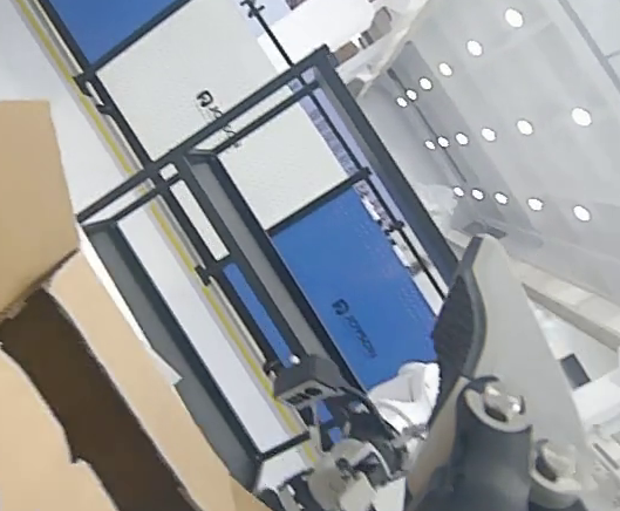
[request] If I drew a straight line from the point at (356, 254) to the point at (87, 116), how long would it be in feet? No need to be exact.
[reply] 6
